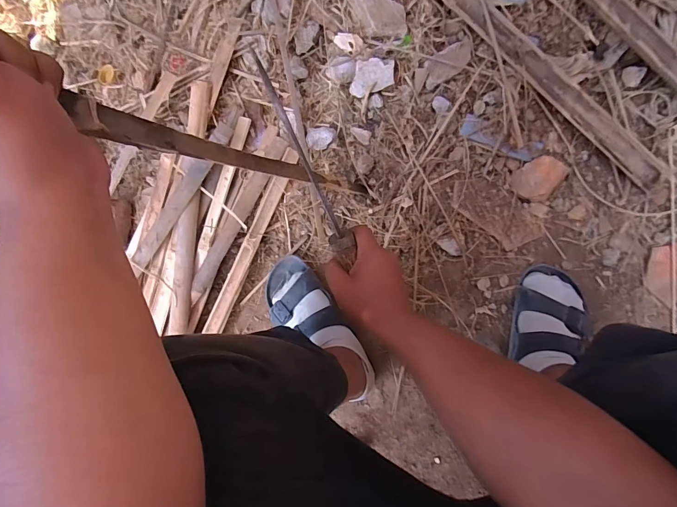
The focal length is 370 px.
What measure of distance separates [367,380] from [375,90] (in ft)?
1.59

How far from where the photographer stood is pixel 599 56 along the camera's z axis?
2.021 ft

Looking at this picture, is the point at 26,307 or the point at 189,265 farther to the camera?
the point at 189,265

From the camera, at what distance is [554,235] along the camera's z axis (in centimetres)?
62.9

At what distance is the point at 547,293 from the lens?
0.60m

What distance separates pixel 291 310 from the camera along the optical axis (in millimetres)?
636

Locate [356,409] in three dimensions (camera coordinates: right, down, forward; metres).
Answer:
(0.032, 0.283, 0.679)

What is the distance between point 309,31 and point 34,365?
0.68 metres

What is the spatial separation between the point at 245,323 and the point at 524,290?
1.620 ft

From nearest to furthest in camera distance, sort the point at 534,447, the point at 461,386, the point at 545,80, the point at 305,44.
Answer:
the point at 534,447 → the point at 461,386 → the point at 545,80 → the point at 305,44

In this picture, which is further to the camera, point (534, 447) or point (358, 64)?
point (358, 64)

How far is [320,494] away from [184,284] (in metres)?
0.47

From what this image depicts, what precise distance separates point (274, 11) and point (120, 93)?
35.8 centimetres

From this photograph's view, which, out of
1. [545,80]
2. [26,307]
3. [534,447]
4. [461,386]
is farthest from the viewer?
[545,80]

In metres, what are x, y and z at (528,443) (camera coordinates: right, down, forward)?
(0.134, 0.134, 0.267)

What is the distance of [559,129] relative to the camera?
630 mm

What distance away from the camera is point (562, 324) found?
0.58 meters

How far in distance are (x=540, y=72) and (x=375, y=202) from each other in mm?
333

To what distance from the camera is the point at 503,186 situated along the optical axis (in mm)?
630

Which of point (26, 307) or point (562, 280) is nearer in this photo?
point (26, 307)

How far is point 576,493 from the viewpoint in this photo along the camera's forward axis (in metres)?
0.24

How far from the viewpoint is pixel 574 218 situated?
609 millimetres

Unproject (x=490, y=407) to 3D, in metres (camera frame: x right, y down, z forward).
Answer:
(0.117, 0.119, 0.291)
